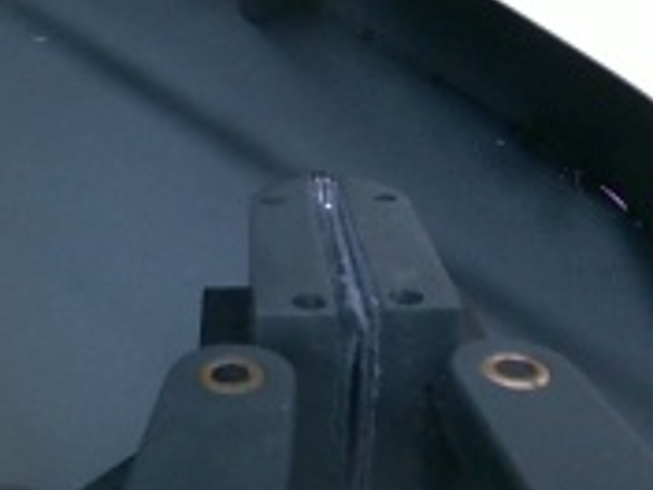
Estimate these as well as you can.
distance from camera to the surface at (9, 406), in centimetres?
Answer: 15.0 cm
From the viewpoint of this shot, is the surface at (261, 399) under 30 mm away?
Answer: No
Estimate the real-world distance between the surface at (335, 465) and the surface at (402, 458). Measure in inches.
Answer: 0.3 in
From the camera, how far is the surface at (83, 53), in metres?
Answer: 0.182 m
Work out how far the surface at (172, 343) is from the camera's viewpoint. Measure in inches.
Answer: 6.2 in
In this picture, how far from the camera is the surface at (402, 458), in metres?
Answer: 0.084 m
